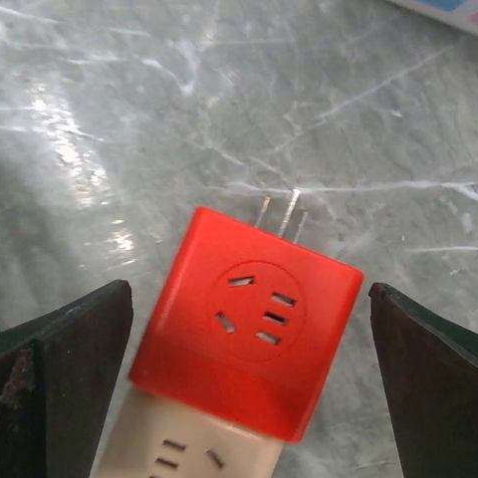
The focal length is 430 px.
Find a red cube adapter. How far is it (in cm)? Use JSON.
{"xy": [256, 299], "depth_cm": 13.5}
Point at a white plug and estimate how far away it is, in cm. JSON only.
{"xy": [171, 442], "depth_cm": 14.1}
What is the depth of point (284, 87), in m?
0.190
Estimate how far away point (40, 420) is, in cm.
9.1
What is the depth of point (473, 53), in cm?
19.2
